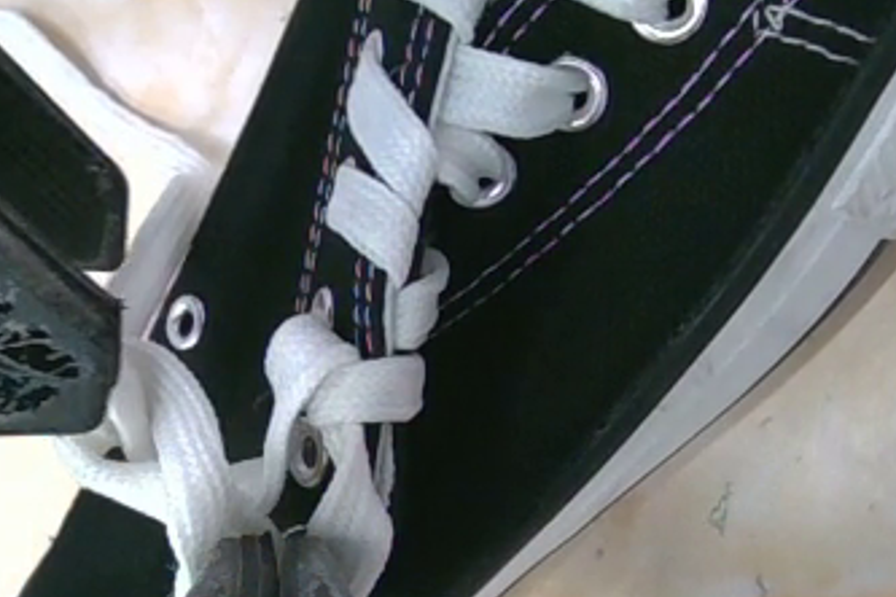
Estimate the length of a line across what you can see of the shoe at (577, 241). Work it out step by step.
True size ≈ 8.5 cm
Edges: (273, 62), (776, 359)
Size in the image = √((776 - 273)² + (359 - 62)²) = 584 px
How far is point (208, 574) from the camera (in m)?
0.126
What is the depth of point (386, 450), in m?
0.146
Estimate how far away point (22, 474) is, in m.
0.263
